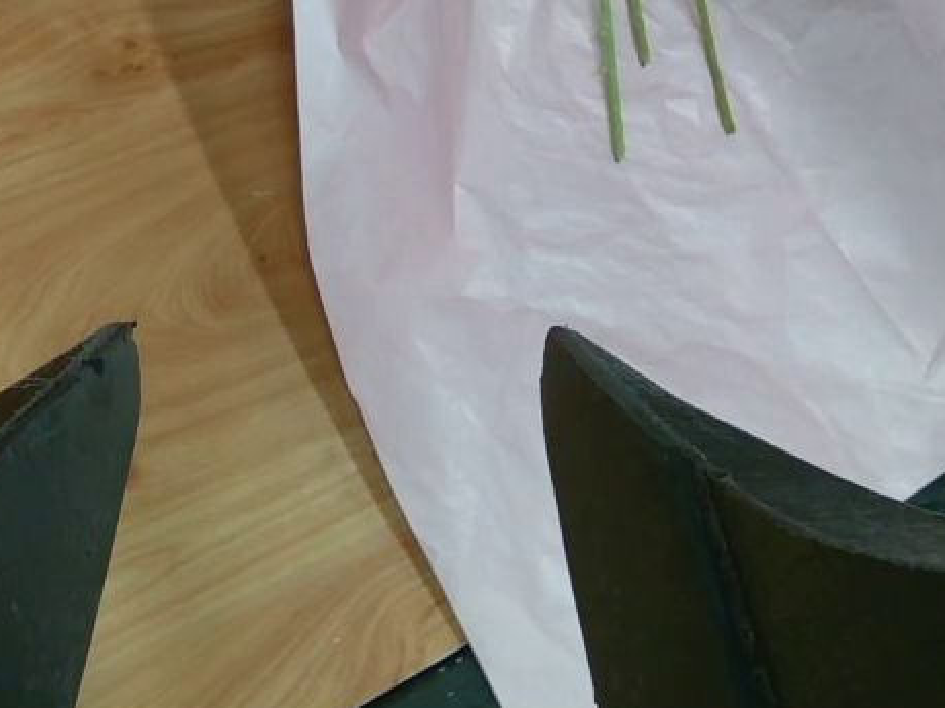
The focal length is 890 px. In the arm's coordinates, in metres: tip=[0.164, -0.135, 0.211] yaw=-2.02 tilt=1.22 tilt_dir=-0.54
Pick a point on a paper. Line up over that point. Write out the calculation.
Paper: at (845, 269)
Where the gripper would land: (215, 445)
Error right in the image: about 0.305 m
Error up in the image: about 0.091 m
Image right, in the arm's axes = (cos(yaw), sin(yaw)) = (cos(-2.02), sin(-2.02)) = (-0.434, -0.901)
Image up, in the arm's axes = (-sin(yaw), cos(yaw)) = (0.901, -0.434)
Move = error right * image right + error up * image up = 0.305 * (-0.434, -0.901) + 0.091 * (0.901, -0.434) = (-0.050, -0.314) m
New position = tip + move = (0.164, -0.135) + (-0.050, -0.314) = (0.114, -0.449) m
Distance to move = sqrt((-0.050)^2 + (-0.314)^2) = 0.318 m
Lined up before moving (within 0.02 m)? 0.318 >= 0.02, so no
